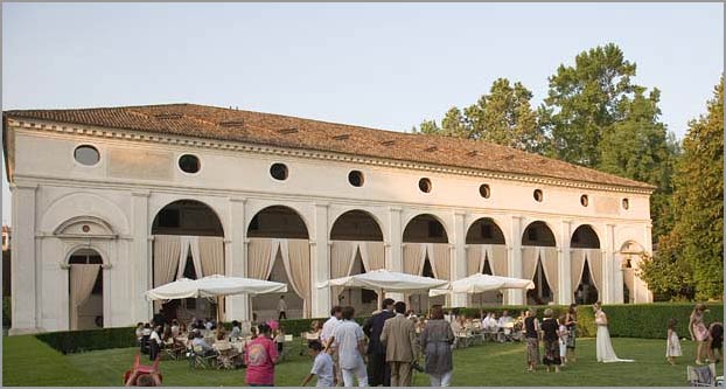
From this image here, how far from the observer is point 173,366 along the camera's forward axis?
1900 cm

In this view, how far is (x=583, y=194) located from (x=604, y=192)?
66.1 inches

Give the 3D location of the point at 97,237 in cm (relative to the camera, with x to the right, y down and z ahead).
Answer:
(-880, 143, 2616)

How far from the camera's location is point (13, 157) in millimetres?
26344

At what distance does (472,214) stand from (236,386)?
2241 centimetres

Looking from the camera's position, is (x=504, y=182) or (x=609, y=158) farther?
(x=609, y=158)

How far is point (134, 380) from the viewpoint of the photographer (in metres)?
10.2

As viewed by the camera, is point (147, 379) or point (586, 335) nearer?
point (147, 379)

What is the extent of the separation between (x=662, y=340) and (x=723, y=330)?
933 cm

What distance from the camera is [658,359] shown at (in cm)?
1850

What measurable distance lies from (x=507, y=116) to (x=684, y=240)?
28.3 meters

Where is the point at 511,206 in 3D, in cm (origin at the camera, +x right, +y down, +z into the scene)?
(702, 55, 3725)

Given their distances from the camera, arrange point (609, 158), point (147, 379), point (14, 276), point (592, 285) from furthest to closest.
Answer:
point (609, 158), point (592, 285), point (14, 276), point (147, 379)

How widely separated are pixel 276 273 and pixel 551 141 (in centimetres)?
3396

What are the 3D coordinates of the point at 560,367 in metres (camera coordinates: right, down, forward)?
(4.35, 3.80, 17.34)

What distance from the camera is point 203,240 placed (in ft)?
94.3

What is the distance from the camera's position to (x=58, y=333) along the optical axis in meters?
22.6

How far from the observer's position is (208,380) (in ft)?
52.8

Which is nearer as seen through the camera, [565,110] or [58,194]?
[58,194]

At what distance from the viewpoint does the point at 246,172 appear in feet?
97.3

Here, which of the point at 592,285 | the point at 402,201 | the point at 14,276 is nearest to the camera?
the point at 14,276

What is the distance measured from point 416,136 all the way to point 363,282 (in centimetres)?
2010

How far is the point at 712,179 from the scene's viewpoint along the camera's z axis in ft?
116
